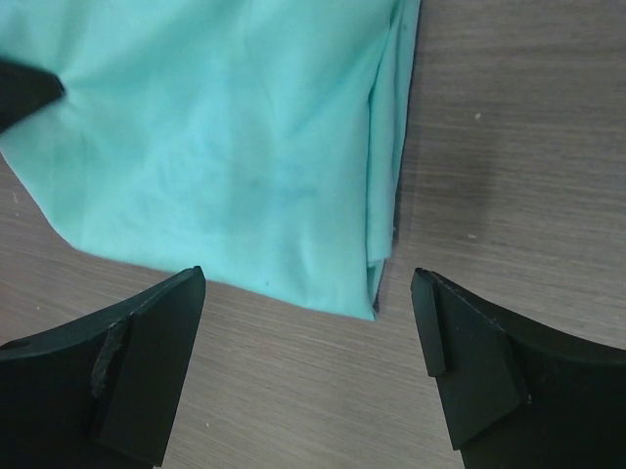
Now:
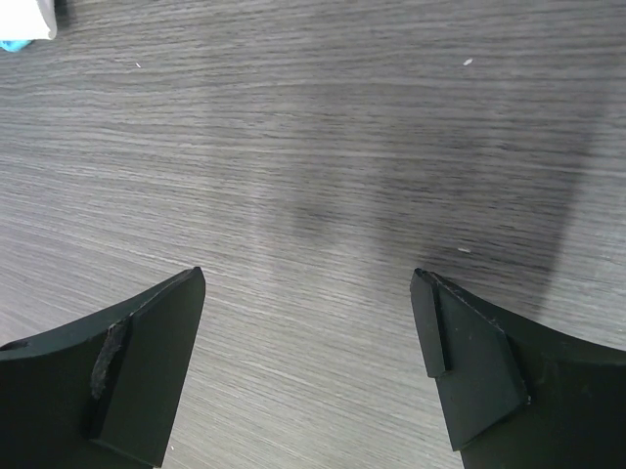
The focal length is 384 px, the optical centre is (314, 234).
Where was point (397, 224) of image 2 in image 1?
[426, 218]
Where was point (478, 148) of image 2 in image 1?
[483, 168]
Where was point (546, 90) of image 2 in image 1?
[524, 134]
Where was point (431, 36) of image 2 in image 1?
[455, 98]
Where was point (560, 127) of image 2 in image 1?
[533, 156]
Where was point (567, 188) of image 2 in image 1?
[538, 194]
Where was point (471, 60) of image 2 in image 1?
[479, 113]
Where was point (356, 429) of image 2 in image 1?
[384, 384]
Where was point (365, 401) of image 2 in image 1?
[393, 359]
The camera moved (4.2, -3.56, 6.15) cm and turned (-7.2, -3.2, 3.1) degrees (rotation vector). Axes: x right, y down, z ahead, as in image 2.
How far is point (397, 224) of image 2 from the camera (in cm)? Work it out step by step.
Match in image 1: (426, 218)
Lens distortion: small
Without the rotation = (426, 218) rotated by (7.2, 3.2, -3.1) degrees = (449, 162)
Parallax in y = 162 − 224 = -62 px
Pixels from centre = 162 − 234 = -72 px
Depth = (focal length × move down − pixels from centre × move ahead) / parallax = (384 × (-3.56) − (-72) × 6.15) / (-62) = (-1367.04 − (-442.8)) / (-62) = -924.24 / (-62) = 14.9 cm
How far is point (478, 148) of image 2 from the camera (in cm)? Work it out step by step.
Match in image 1: (483, 168)
Lens distortion: small
Without the rotation = (483, 168) rotated by (7.2, 3.2, -3.1) degrees = (510, 104)
Parallax in y = 104 − 148 = -44 px
Pixels from centre = 104 − 234 = -130 px
Depth = (focal length × move down − pixels from centre × move ahead) / parallax = (384 × (-3.56) − (-130) × 6.15) / (-44) = (-1367.04 − (-799.5)) / (-44) = -567.54 / (-44) = 12.9 cm
